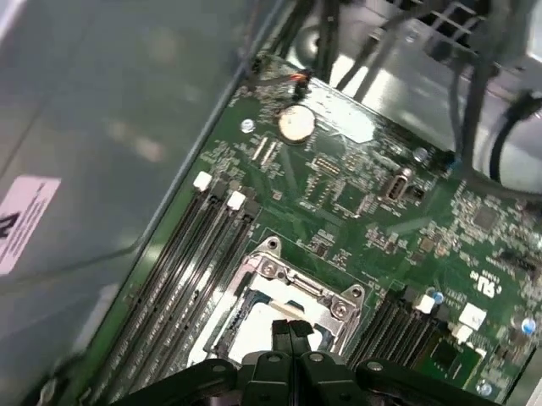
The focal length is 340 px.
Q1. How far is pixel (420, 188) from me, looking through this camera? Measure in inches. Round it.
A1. 8

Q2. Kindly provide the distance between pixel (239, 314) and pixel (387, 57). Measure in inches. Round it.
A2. 7

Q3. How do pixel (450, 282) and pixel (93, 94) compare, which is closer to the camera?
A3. pixel (93, 94)

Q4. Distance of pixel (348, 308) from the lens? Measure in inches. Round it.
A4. 7

